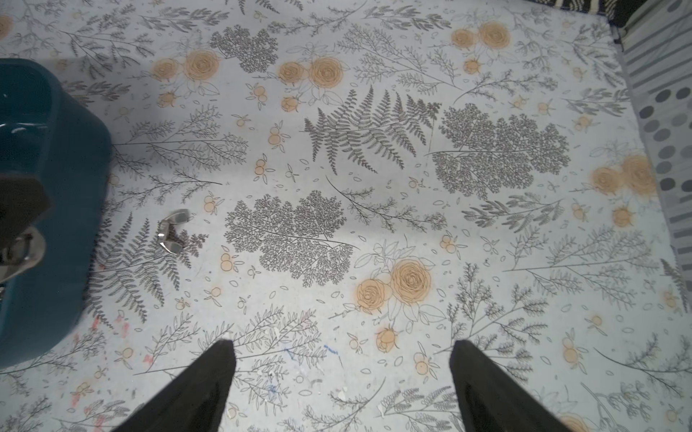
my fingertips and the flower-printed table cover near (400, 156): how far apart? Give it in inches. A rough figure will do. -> 8
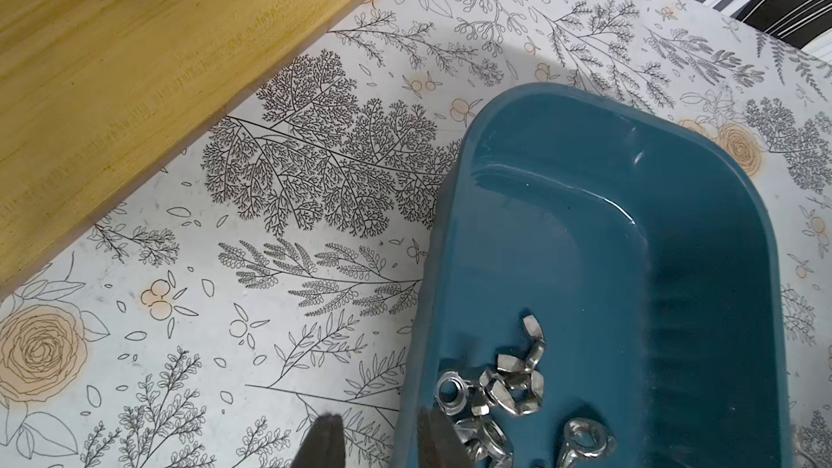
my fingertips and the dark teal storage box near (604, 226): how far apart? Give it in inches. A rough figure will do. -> 8
